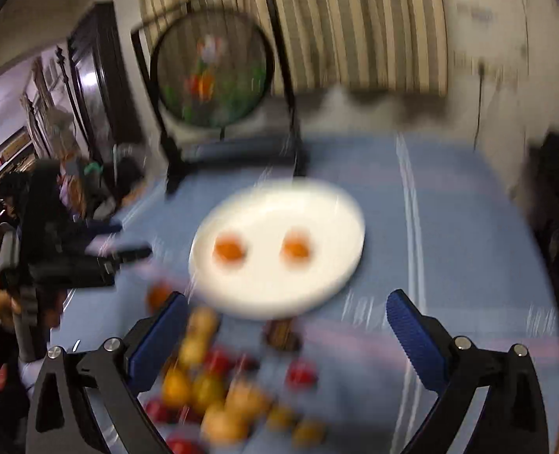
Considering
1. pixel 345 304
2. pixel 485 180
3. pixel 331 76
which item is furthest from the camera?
pixel 331 76

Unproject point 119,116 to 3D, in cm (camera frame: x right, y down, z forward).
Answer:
(-106.6, -72.7, 121.1)

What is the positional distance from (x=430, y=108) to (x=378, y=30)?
1.349 ft

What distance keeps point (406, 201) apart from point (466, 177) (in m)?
0.17

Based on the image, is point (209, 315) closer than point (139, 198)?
Yes

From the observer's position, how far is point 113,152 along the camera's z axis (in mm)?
1394

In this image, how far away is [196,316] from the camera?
268mm

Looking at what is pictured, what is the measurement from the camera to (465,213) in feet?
1.00

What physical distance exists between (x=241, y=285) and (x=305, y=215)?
0.16 meters

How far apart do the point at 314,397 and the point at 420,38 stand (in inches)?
41.37

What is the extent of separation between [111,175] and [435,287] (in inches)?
79.87

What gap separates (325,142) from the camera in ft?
1.95

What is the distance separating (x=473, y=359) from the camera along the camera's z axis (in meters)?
0.05

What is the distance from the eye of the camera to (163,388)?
7.78 inches

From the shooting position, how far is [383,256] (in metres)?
0.30

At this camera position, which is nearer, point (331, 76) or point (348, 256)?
point (348, 256)

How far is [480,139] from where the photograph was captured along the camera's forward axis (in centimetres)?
76.3

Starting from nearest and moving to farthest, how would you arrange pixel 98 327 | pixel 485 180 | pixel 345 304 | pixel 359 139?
1. pixel 345 304
2. pixel 98 327
3. pixel 485 180
4. pixel 359 139

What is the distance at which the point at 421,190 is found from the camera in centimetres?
37.1

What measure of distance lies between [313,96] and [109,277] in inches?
43.03

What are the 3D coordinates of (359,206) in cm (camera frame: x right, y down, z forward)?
(13.3, -3.3, 38.4)

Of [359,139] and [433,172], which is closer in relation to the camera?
[433,172]

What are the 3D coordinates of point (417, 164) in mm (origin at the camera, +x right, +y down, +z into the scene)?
(286, -130, 427)
